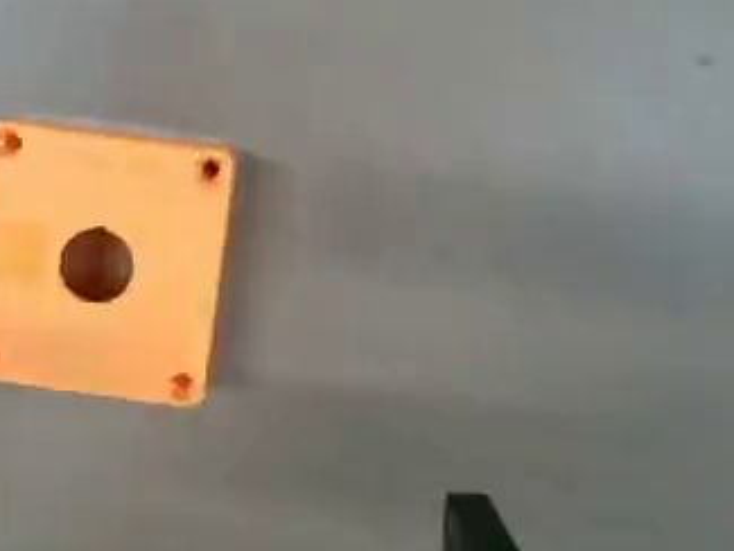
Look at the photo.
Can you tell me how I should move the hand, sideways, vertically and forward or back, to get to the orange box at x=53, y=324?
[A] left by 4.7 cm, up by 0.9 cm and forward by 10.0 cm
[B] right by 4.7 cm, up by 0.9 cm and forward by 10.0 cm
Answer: [A] left by 4.7 cm, up by 0.9 cm and forward by 10.0 cm
